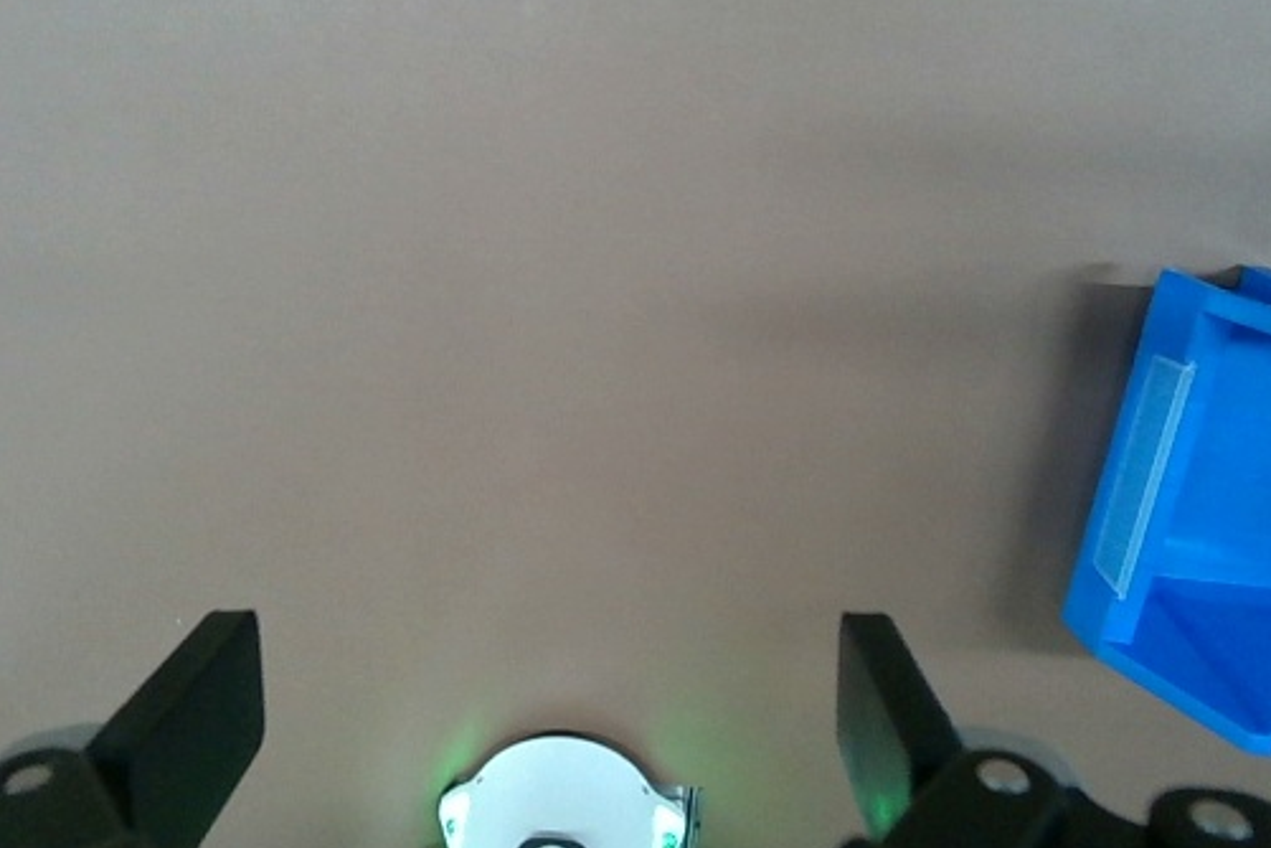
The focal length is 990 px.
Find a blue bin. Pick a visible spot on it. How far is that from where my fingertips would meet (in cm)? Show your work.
Where the fingertips would meet: pixel (552, 677), depth ≈ 16.4 cm
Blue bin: pixel (1246, 572), depth ≈ 66.8 cm
Ahead = object depth − fingertip depth = 66.8 − 16.4 = 50.4 cm
Right of the fingertips ≈ 44.4 cm
Down from the fingertips ≈ 12.1 cm
Distance = √(ahead² + right² + down²) = √(50.4² + 44.4² + 12.1²) = 68.2 cm
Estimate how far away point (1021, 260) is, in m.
0.615
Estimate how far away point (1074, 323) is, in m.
0.625
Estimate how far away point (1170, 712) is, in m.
0.706
